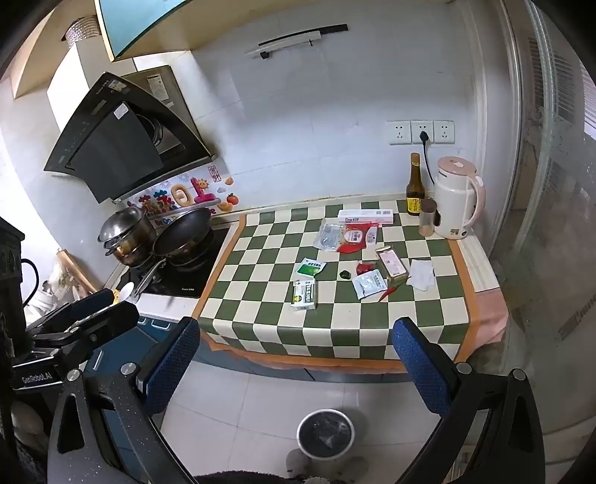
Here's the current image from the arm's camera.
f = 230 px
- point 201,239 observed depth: 845 mm.
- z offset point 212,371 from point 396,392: 361 mm.
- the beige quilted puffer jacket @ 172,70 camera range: Not visible.
